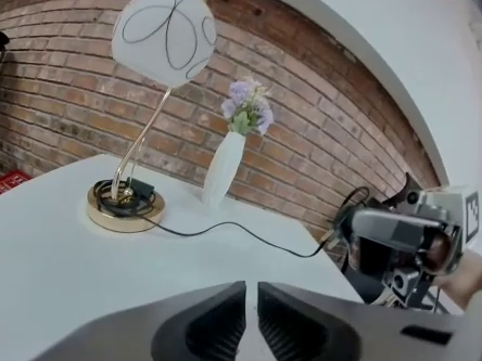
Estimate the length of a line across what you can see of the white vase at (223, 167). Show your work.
True size ≈ 21.1 cm
Edge pixels: (208, 205), (237, 134)
Apparent size = sqrt((237 - 208)^2 + (205 - 134)^2) = 77 px
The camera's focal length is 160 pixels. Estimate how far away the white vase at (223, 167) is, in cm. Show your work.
Depth = focal length * true size / apparent size = 160 * 21.1 / 77 = 43.8 cm
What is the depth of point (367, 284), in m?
0.690
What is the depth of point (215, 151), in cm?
52.9
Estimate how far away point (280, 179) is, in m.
0.618
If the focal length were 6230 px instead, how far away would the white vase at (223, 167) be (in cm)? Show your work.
Depth = focal length * true size / apparent size = 6230 * 21.1 / 77 = 1707.2 cm
